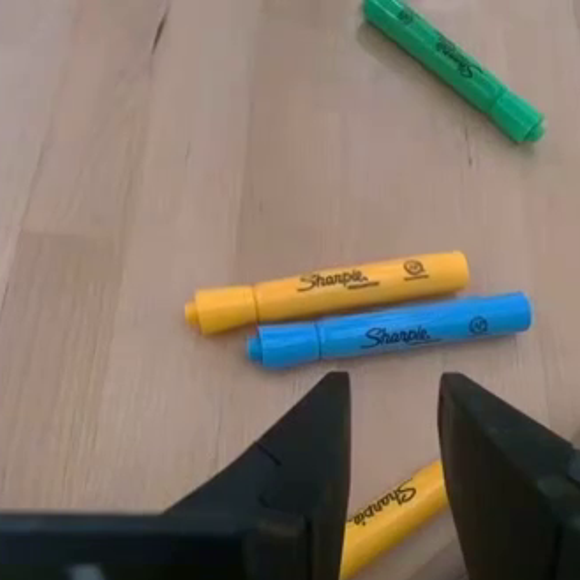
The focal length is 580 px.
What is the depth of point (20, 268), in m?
0.241
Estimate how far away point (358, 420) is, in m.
0.234
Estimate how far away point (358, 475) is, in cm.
22.6
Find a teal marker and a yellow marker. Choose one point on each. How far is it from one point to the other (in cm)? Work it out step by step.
Teal marker: at (443, 50), depth ≈ 29.4 cm
Yellow marker: at (381, 282), depth ≈ 24.0 cm
Gap in the image plane ≈ 12.8 cm
Depth gap = 29.4 - 24.0 = 5.4 cm
Distance = √(gap in the image plane² + depth gap²) = √(12.8² + 5.4²) = 13.9 cm
